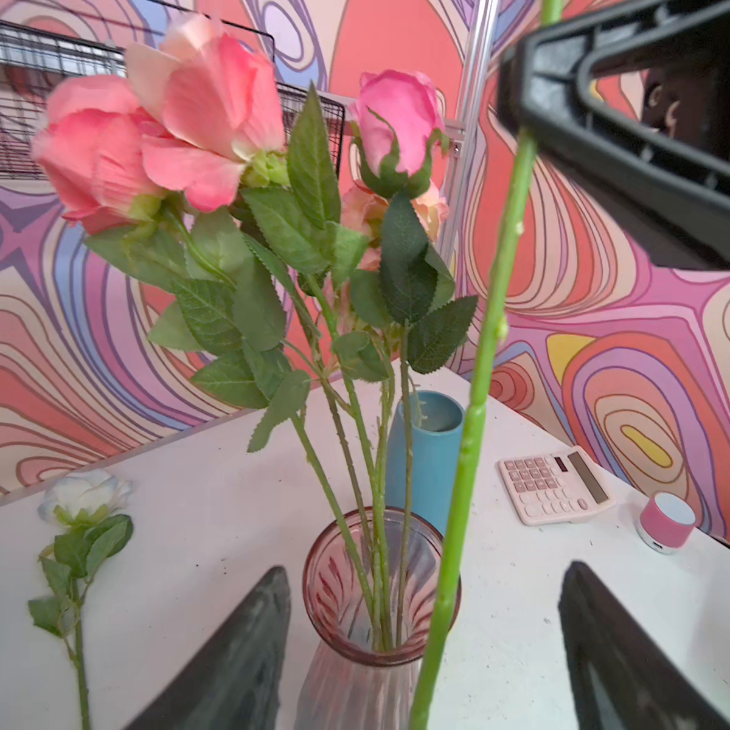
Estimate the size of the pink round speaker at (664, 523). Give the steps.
Physical span ≈ 7.7 cm
Endpoints: (650, 547), (681, 499)
Apparent span = sqrt((681 - 650)^2 + (547 - 499)^2) = 57 px
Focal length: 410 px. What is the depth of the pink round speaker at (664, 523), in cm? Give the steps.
Distance from the camera = focal length * physical span / apparent span = 410 * 7.7 / 57 = 55.4 cm
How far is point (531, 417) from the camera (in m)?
0.877
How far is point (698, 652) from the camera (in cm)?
46.9
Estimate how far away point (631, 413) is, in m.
0.727
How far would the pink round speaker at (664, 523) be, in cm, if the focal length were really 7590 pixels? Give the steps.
Distance from the camera = focal length * physical span / apparent span = 7590 * 7.7 / 57 = 1025.3 cm
